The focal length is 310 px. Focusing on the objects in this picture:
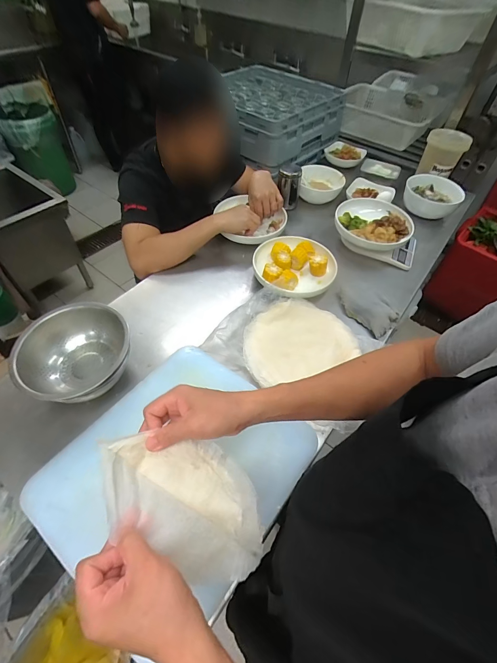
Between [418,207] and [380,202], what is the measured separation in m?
0.169

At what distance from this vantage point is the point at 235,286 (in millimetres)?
840

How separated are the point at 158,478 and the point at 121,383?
0.338 metres

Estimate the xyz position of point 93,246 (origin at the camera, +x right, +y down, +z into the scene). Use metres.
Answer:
(-1.032, -0.564, 2.060)

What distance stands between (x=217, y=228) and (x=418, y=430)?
2.411 ft

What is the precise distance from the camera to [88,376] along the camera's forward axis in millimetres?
615

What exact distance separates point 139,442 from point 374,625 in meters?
0.269

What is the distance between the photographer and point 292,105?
1.180 meters

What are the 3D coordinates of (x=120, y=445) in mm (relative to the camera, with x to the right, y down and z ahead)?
(-144, 128, 348)

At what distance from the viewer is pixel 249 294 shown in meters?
0.811

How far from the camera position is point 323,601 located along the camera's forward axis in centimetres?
25.1

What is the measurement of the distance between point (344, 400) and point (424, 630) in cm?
22.9

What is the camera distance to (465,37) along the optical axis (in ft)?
3.667

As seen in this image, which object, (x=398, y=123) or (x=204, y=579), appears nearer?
(x=204, y=579)

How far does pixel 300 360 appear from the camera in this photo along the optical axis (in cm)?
68.0

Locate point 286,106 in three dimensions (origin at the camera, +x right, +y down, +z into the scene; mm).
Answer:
(146, -871, 1196)

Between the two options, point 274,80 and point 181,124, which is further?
point 274,80

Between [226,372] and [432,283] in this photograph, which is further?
[432,283]

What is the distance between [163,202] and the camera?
2.990 feet

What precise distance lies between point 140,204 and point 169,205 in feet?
0.304

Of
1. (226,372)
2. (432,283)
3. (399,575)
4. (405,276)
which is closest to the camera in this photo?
(399,575)

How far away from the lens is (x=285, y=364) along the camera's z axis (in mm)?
666

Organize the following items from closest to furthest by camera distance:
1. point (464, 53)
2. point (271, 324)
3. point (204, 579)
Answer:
point (204, 579) < point (271, 324) < point (464, 53)
